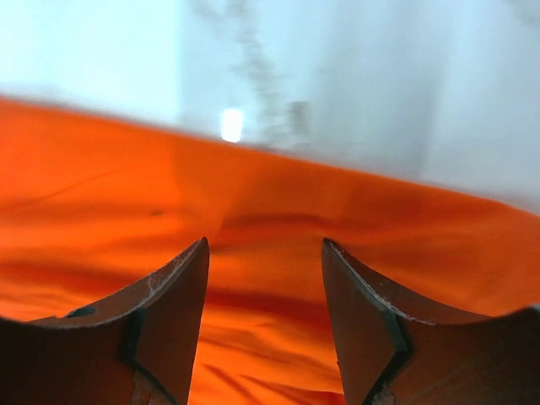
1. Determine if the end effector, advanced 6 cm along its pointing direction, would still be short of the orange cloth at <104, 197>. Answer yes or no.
No
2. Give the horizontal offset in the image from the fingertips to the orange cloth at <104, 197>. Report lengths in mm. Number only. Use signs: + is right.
-83
